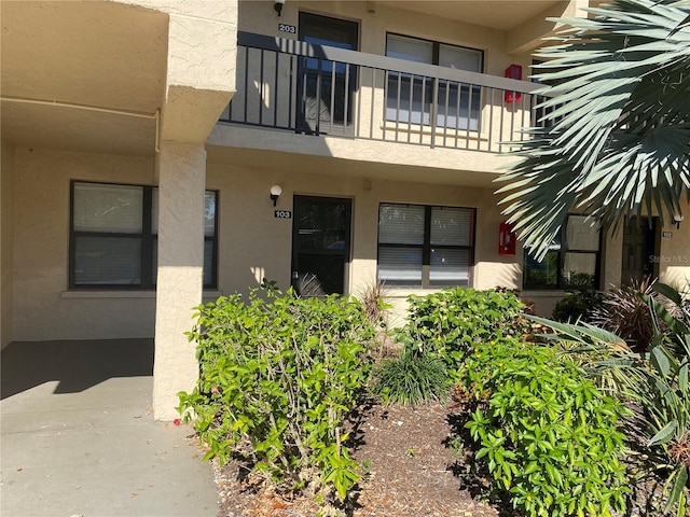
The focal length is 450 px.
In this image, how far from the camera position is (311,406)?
2895 mm

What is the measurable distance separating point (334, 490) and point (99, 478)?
6.11 feet

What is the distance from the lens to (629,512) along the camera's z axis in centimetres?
312

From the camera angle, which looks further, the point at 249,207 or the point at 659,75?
the point at 249,207

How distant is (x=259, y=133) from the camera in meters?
6.18

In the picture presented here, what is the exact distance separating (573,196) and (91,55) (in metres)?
4.74

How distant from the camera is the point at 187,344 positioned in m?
4.55

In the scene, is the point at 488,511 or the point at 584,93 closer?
the point at 488,511

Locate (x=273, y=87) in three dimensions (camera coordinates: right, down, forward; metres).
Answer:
(-1.19, -2.83, 7.47)

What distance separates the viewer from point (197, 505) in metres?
3.21

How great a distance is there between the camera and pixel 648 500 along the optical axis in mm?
3152

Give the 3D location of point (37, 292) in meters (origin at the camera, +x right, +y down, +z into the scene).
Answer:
(-4.90, 0.54, 7.18)

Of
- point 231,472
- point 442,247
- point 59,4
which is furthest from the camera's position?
point 442,247

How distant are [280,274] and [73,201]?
3594 mm

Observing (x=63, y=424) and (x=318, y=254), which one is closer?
(x=63, y=424)

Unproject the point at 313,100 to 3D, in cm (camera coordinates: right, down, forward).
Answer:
(-55, -272, 777)

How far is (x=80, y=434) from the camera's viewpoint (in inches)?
165

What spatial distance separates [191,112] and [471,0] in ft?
21.6

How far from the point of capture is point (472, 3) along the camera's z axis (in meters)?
8.15

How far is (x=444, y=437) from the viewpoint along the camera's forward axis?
159 inches

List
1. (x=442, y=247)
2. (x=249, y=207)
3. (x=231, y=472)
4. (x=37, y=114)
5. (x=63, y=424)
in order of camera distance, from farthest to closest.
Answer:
(x=442, y=247), (x=249, y=207), (x=37, y=114), (x=63, y=424), (x=231, y=472)

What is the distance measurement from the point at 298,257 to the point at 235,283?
1203 millimetres

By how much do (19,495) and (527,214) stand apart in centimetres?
546
